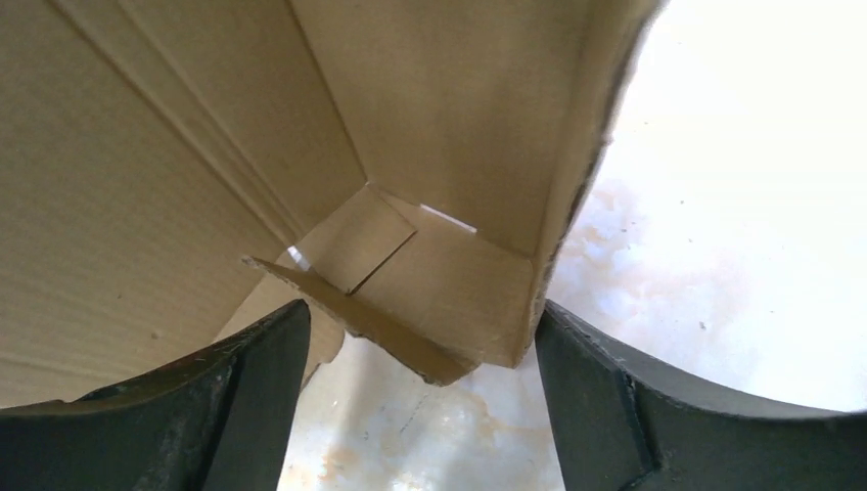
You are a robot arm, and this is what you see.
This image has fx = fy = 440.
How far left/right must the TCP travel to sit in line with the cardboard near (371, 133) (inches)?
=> 0.7 inches to the left
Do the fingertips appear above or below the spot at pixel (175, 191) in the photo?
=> below
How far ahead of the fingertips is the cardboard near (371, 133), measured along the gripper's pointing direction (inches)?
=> 2.3 inches
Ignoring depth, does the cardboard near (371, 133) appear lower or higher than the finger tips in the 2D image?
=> higher
